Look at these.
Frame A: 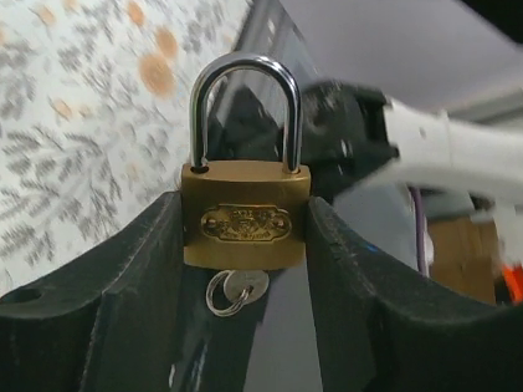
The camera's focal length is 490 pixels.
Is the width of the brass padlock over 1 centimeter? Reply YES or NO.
YES
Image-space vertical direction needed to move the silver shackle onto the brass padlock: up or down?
down
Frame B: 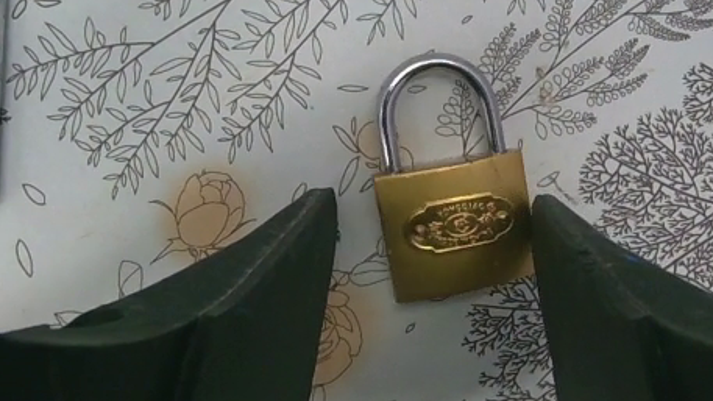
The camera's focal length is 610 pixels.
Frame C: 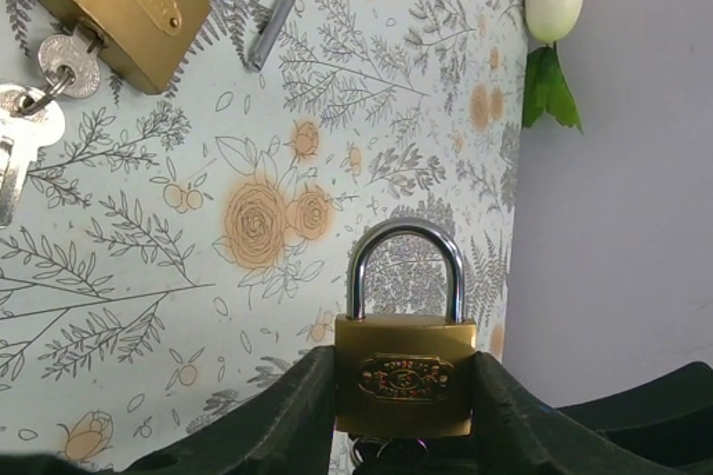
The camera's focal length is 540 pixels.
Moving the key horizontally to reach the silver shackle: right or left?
right
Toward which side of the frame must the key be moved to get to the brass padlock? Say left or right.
right
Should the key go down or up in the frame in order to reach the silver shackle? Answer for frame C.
down
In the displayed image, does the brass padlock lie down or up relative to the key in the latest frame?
down
